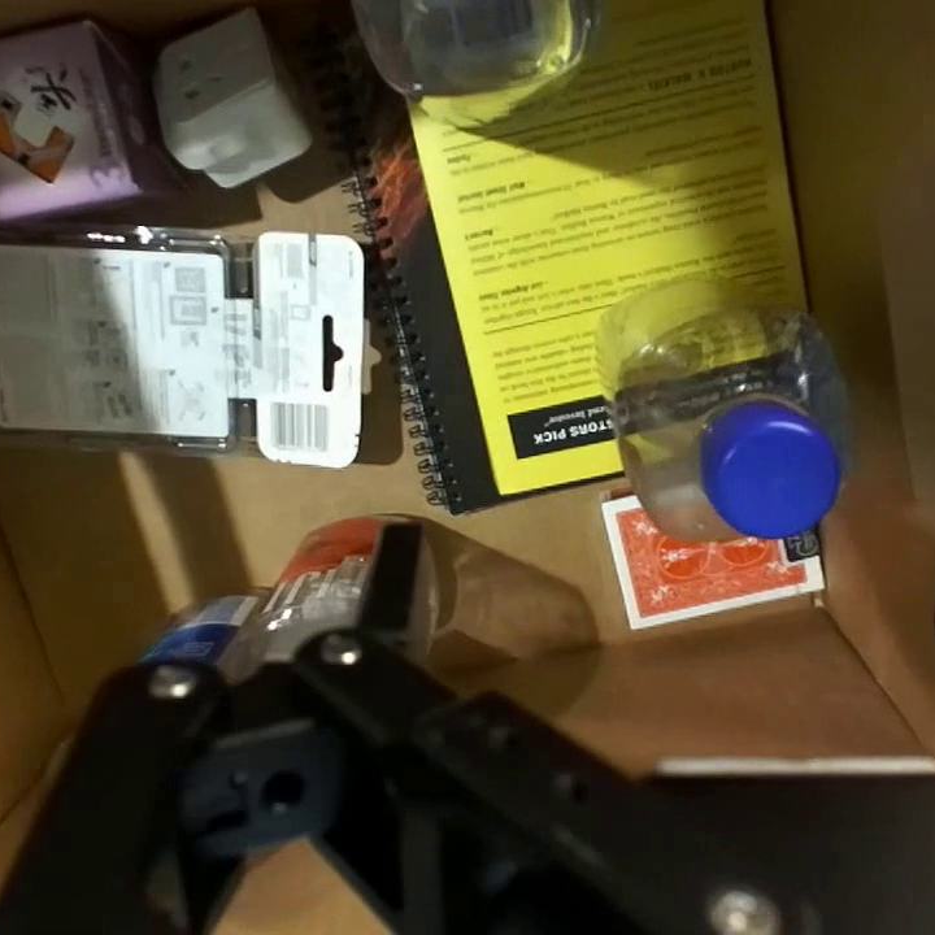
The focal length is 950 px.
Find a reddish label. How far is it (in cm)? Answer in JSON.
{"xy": [326, 585], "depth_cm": 36.2}
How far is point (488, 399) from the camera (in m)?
0.397
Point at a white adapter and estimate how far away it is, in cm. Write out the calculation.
Pixel: (229, 98)
Endpoints: (163, 133), (284, 79)
Apparent size = sqrt((284 - 163)^2 + (133 - 79)^2) = 133 px
True size: about 5.0 cm
Distance = focal length * true size / apparent size = 950 * 5.0 / 133 = 35.7 cm
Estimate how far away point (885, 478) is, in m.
0.324
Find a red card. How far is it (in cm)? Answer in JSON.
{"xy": [677, 572], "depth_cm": 44.0}
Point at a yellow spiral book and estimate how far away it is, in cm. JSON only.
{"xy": [625, 221], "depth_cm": 37.5}
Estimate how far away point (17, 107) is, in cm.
34.7
